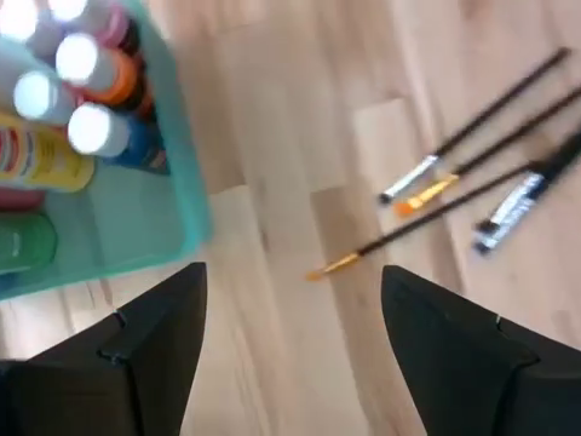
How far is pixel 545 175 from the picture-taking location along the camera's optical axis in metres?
0.269

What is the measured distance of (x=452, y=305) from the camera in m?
0.083

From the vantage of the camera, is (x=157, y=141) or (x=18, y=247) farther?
(x=18, y=247)

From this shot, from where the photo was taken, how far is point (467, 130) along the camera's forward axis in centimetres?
27.7

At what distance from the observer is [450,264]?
28.1 centimetres

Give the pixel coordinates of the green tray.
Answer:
(178, 207)

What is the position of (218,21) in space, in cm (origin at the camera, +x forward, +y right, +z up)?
(30.8, -5.8, 15.6)

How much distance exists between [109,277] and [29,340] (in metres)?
0.101

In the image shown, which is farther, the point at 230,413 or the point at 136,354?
the point at 230,413

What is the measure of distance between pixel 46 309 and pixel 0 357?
6.9cm

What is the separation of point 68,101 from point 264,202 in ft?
0.486

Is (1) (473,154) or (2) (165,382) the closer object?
(2) (165,382)

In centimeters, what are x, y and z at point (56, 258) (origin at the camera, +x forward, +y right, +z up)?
(32.8, -20.6, -3.6)

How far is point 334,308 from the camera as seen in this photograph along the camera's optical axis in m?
0.292

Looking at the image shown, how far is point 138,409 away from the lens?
2.36 inches

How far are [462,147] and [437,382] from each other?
23.2 centimetres

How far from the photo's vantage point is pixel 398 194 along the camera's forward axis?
0.936 feet

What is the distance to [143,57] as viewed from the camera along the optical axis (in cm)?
24.5
